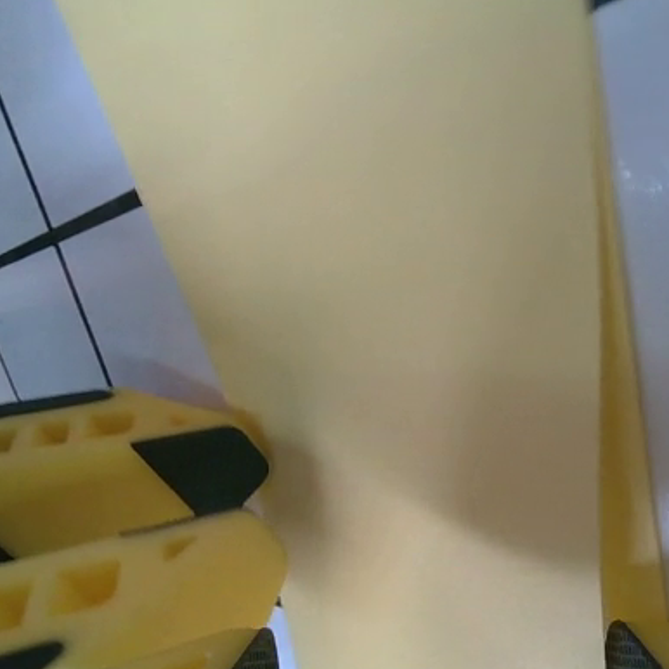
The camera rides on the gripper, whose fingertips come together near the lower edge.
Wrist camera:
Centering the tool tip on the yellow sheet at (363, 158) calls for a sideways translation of 1.1 centimeters to the left.
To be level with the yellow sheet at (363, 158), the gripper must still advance 3.5 centimeters.
